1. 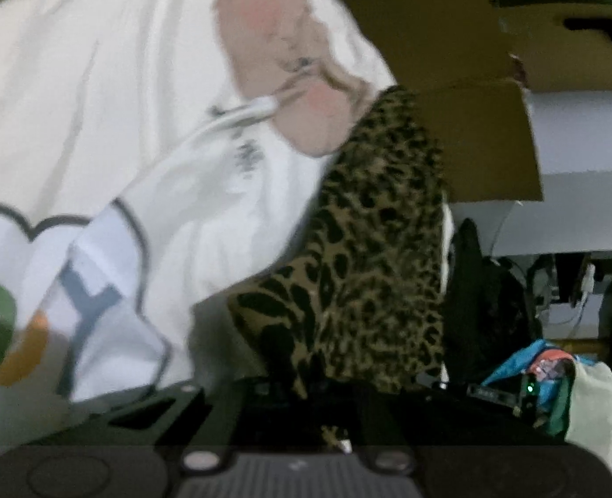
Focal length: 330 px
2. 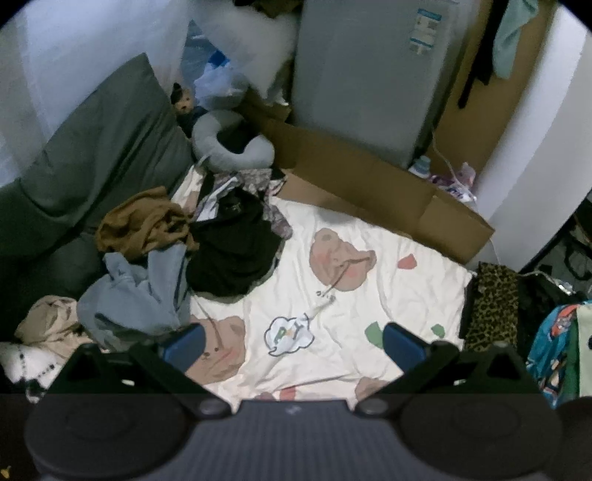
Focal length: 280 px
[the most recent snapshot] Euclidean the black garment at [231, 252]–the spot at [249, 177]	0.284 metres.
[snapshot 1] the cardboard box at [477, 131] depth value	0.456 metres.
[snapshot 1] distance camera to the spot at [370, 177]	0.277 metres.
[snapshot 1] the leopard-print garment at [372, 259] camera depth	0.270 metres.
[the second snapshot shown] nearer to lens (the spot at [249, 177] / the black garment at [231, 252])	The black garment at [231, 252].
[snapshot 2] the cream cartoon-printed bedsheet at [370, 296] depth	0.724 metres.
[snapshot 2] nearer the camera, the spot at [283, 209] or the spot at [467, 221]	The spot at [467, 221].
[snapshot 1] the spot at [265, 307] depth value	0.138 metres.
